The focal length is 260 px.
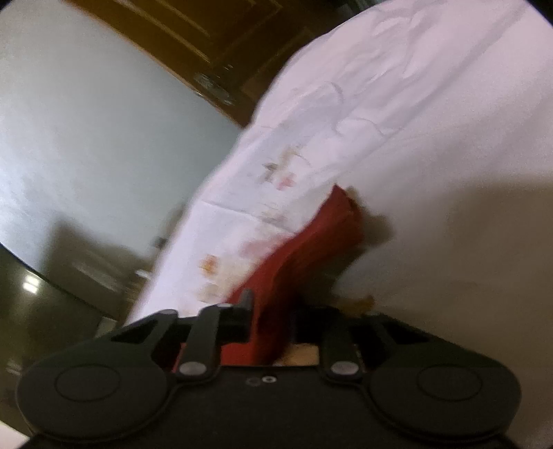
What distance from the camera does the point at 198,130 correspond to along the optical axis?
1085 mm

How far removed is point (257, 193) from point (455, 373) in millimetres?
262

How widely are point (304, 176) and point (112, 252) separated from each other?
1.116m

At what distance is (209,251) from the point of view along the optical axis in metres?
0.309

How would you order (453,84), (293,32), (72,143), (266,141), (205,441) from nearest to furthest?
(205,441), (453,84), (266,141), (72,143), (293,32)

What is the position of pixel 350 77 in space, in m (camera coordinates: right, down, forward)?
(0.091, -0.190, 0.255)

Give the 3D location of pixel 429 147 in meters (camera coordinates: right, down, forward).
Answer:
(0.099, -0.057, 0.134)

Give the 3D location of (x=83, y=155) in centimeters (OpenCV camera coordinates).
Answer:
(-84.0, -36.0, 86.7)

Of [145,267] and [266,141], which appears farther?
[145,267]

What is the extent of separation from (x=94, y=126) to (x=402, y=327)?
4.129ft

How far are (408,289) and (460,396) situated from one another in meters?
0.074

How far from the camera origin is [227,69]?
37.25 inches

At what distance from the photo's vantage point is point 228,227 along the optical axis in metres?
0.300

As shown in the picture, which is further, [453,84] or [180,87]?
[180,87]

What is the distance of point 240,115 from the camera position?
3.391 feet

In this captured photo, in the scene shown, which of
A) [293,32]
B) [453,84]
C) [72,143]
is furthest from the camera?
[293,32]

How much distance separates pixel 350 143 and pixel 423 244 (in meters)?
0.116

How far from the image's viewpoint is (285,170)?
0.862 feet

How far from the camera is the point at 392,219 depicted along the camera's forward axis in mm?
136

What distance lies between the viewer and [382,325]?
0.079 metres

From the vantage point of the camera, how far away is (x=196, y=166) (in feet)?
3.686

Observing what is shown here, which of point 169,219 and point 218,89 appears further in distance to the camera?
point 169,219

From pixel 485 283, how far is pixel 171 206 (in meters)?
1.186
